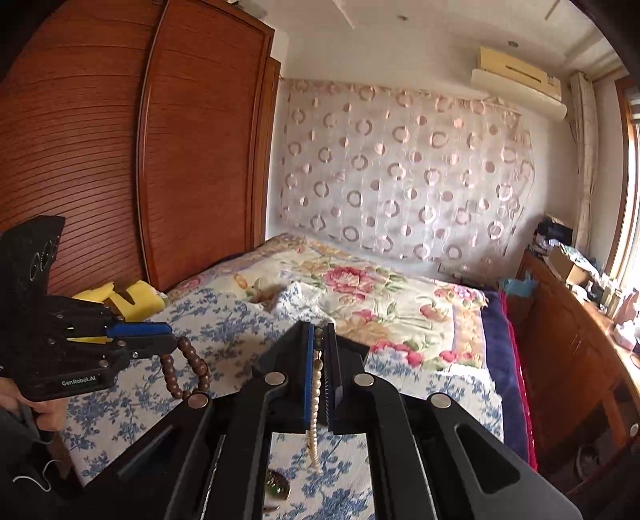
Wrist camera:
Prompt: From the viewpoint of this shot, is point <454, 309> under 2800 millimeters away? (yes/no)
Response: Yes.

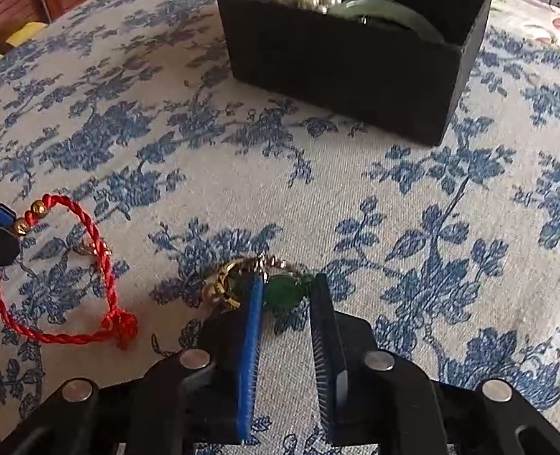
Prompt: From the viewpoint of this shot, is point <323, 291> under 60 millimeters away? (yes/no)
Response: No.

